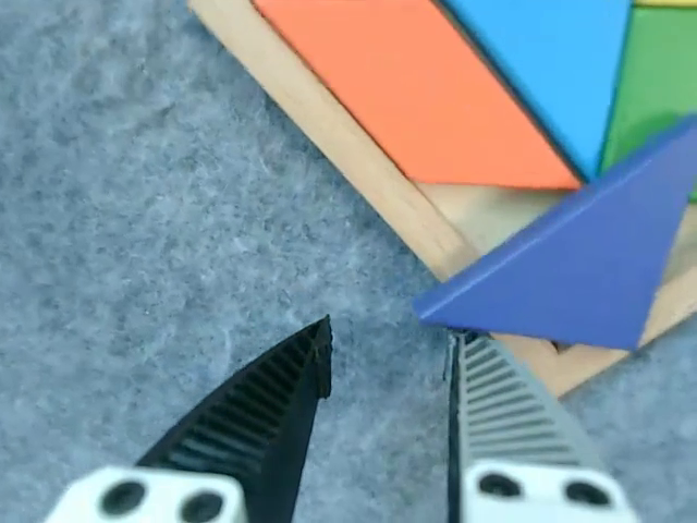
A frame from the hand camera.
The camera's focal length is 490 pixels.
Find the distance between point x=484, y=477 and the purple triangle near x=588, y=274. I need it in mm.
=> Approximately 51 millimetres
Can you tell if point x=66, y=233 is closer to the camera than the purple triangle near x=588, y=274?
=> No
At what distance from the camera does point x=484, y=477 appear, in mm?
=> Approximately 75 millimetres
